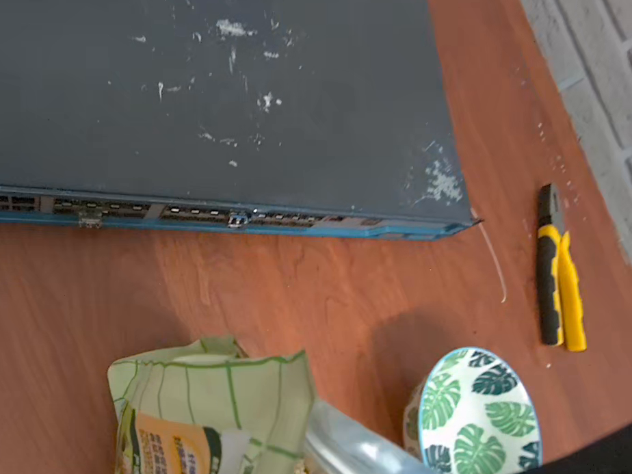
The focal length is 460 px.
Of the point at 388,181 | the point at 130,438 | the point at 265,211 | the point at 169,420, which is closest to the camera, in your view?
the point at 169,420

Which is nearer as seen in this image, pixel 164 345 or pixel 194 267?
pixel 164 345

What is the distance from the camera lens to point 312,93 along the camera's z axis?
372 mm

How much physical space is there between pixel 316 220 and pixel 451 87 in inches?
11.00

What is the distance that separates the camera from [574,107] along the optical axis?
2.206 ft

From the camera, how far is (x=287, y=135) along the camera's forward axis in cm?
34.6

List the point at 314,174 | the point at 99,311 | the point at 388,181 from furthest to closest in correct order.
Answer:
the point at 388,181, the point at 314,174, the point at 99,311

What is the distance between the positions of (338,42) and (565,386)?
392mm

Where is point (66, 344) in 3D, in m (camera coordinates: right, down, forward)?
(-0.155, 0.062, 0.262)

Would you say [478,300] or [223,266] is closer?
[223,266]

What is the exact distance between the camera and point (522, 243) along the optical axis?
53.7 cm

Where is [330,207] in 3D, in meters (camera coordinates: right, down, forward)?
(0.007, -0.019, 0.347)

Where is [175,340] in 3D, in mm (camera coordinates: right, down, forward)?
(-97, 66, 300)

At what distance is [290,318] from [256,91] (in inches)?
6.31

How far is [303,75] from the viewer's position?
37.2cm

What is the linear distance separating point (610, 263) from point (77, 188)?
616 millimetres

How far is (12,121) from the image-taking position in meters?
0.24

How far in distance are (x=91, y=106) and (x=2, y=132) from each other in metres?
0.05

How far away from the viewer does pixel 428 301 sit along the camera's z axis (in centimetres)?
43.5

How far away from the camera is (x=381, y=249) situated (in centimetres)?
42.1

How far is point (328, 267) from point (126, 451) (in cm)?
22.3

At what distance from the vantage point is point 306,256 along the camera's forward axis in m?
0.38

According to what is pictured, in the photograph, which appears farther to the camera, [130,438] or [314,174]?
[314,174]
